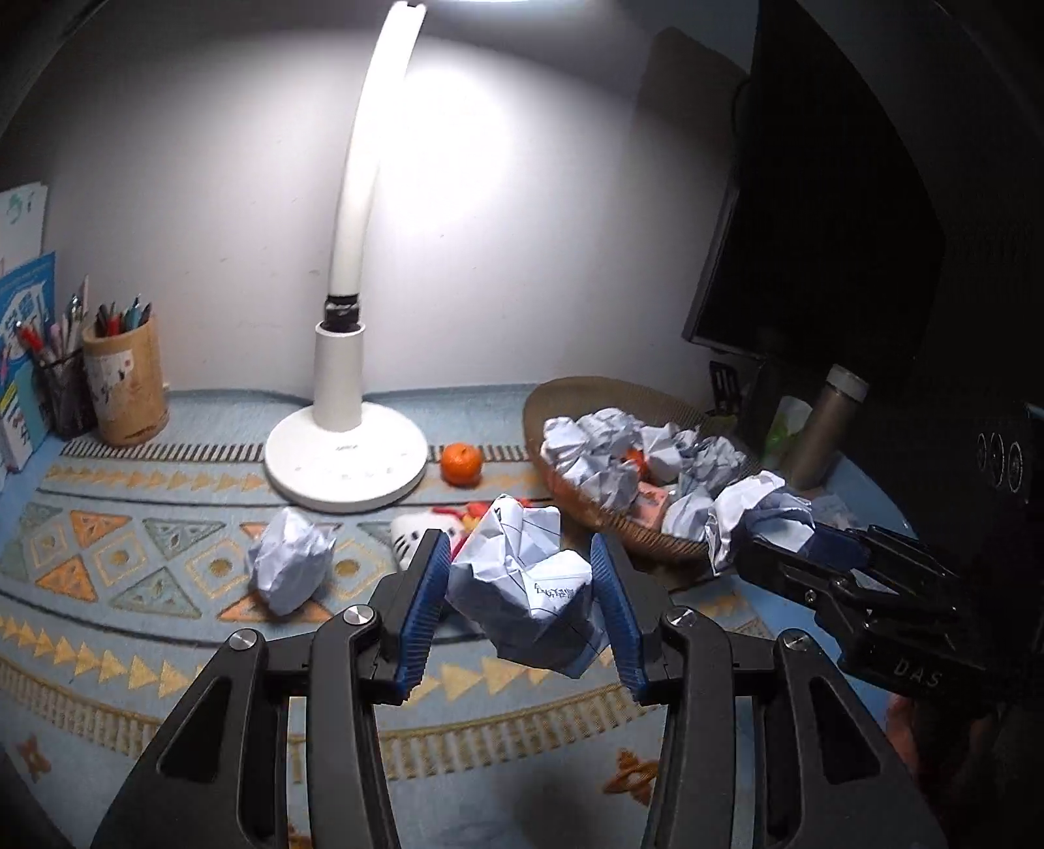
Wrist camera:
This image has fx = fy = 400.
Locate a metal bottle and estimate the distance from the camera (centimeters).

(826,424), 46 cm

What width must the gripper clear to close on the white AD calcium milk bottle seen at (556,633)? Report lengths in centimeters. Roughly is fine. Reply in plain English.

I don't see the white AD calcium milk bottle anywhere in the frame.

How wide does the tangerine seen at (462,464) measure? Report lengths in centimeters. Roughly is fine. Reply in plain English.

I'd say 4 cm.

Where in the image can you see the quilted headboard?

I can't answer that: there isn't a quilted headboard in the photo.

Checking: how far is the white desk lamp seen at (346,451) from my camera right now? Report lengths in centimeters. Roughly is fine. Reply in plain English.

I'd estimate 34 cm.

